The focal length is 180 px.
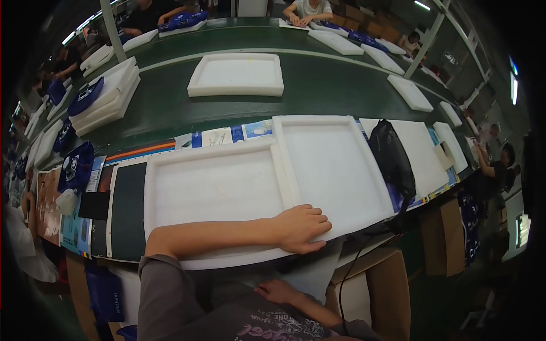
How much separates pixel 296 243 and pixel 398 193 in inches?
16.35

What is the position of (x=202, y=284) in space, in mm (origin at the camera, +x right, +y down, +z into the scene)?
(-241, 392, 495)

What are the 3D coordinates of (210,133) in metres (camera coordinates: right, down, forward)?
(-0.176, -0.120, 0.485)

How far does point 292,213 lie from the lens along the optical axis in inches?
13.35

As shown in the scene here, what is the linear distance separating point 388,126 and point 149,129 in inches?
34.11

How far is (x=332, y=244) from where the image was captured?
591 mm

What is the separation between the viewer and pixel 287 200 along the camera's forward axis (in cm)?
38.9

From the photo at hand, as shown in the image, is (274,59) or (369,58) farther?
(369,58)

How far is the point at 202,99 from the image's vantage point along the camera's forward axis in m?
0.567

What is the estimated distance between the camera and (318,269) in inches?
22.72

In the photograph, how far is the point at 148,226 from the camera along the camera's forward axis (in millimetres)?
320

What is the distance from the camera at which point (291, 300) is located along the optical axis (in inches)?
16.23

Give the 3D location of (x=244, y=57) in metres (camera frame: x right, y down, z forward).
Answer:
(-0.121, -0.559, 0.693)

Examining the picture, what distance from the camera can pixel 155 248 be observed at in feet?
0.807

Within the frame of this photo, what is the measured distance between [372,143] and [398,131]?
0.507ft

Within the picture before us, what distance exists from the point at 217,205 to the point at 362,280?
41.34 inches

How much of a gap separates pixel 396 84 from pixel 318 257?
1147 mm

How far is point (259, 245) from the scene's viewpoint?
12.03 inches

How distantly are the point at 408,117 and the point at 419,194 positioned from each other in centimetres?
49.5
